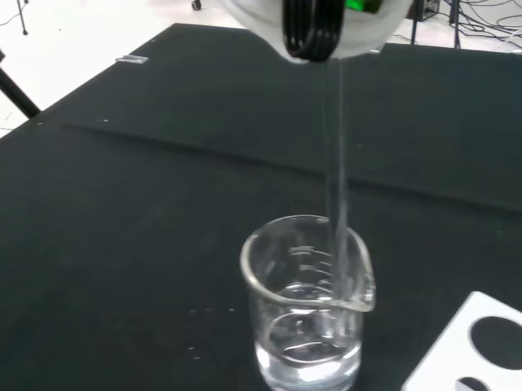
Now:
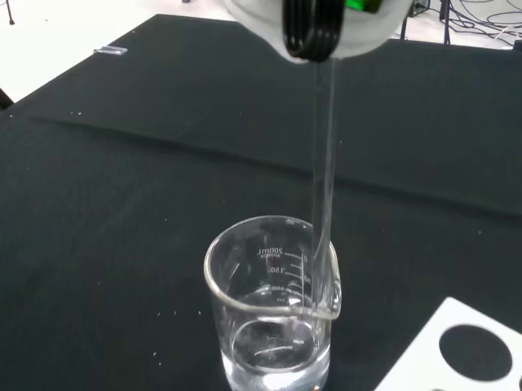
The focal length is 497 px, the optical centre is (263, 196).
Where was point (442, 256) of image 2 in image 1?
[464, 254]
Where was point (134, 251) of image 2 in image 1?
[165, 252]
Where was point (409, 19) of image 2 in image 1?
[418, 23]
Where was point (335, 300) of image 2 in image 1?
[368, 293]
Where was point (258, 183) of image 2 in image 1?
[281, 186]
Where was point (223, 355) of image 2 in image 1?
[258, 348]
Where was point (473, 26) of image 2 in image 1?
[483, 30]
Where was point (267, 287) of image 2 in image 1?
[299, 284]
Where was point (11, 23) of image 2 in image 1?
[25, 33]
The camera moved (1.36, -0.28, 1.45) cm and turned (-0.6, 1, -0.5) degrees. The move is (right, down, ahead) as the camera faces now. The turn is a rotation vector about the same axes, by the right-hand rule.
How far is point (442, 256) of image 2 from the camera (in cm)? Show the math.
In image 1: (464, 254)
Lens distortion: small
Without the rotation = (464, 254) rotated by (0.6, -1, 0.5) degrees = (453, 250)
Parallax in x = 453 - 442 = 11 px
Pixels from centre = 453 - 263 = 190 px
Depth = (focal length * move right - pixels from centre * move ahead) / parallax = (497 * 1.36 - 190 * 1.45) / 11 = (675.92 - 275.5) / 11 = 400.42 / 11 = 36.4 cm
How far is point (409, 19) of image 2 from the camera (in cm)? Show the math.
In image 1: (418, 23)
Lens distortion: small
Without the rotation = (418, 23) rotated by (0.6, -1, 0.5) degrees = (411, 19)
Parallax in x = 411 - 409 = 2 px, too small to triangulate
Depth ~ 280.0 cm
